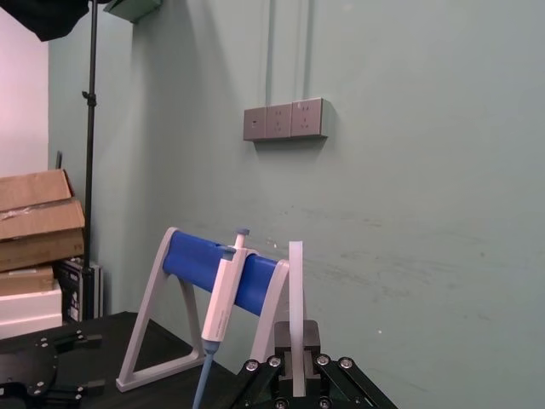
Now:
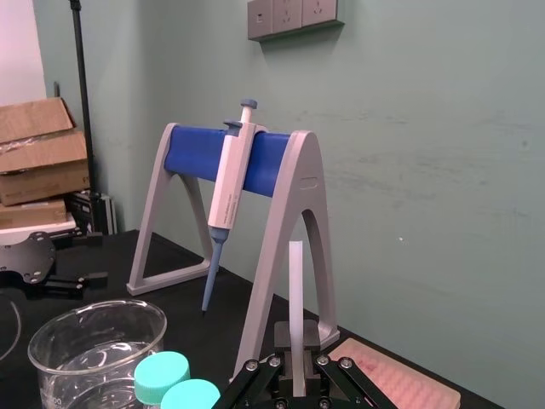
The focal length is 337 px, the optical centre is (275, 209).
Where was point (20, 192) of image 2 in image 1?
[9, 259]
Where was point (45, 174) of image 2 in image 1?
[38, 241]
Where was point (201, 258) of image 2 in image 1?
[190, 348]
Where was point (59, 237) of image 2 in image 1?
[61, 342]
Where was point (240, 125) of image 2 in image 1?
[234, 251]
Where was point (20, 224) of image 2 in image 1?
[5, 292]
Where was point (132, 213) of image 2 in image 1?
[120, 284]
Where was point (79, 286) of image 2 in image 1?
[78, 397]
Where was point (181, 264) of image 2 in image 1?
[171, 355]
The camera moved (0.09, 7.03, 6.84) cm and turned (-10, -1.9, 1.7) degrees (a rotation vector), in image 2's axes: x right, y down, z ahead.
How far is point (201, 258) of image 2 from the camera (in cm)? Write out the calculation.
Match in image 1: (190, 348)
Lens distortion: small
Corrected for the turn = (190, 348) rotated by (10, 1.9, -1.7) degrees = (209, 285)
Shift in y = 285 - 258 = 27 px
Pixels from centre = 285 - 209 = 76 px
Depth = (focal length * move down - pixels from centre * move ahead) / shift = (337 * 7.03 - 76 * 6.84) / 27 = (2369.11 - 519.84) / 27 = 1849.27 / 27 = 68.5 cm
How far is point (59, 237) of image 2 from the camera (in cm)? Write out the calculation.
Match in image 1: (61, 342)
Lens distortion: small
Corrected for the turn = (61, 342) rotated by (10, 1.9, -1.7) degrees = (90, 282)
Shift in y = 282 - 237 = 45 px
Pixels from centre = 282 - 209 = 73 px
Depth = (focal length * move down - pixels from centre * move ahead) / shift = (337 * 7.03 - 73 * 6.84) / 45 = (2369.11 - 499.32) / 45 = 1869.79 / 45 = 41.6 cm
